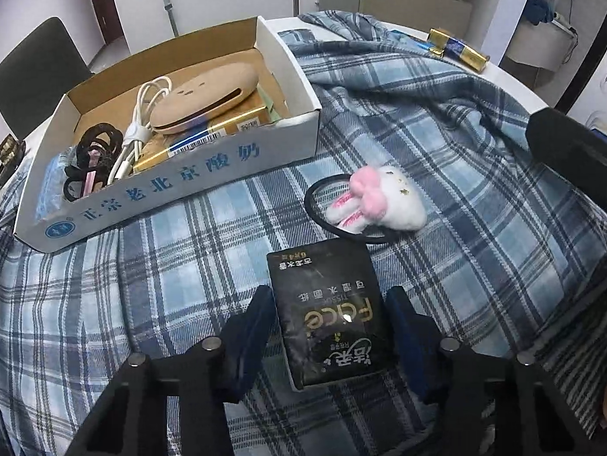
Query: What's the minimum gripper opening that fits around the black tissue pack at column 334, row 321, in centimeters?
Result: Approximately 4.6 cm.
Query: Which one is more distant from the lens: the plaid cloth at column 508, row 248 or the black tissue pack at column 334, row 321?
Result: The plaid cloth is further away.
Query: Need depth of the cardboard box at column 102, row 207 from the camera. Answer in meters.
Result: 0.120 m or so.
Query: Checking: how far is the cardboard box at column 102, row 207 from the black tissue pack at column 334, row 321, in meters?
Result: Roughly 0.151 m.
